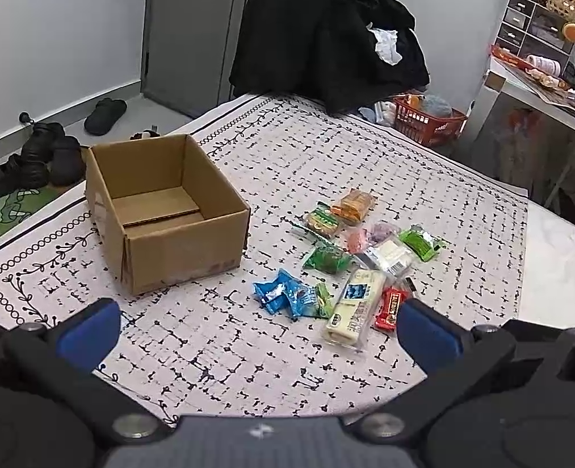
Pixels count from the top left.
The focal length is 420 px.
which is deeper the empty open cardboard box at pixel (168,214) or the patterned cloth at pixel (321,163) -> The patterned cloth is the farther one.
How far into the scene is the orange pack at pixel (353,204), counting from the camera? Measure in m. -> About 0.630 meters.
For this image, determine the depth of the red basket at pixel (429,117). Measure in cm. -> 88.1 centimeters or so.
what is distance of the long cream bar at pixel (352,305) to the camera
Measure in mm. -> Estimated at 483 millimeters.
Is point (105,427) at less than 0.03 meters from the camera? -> nope
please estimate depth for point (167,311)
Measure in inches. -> It's about 18.7 inches away.
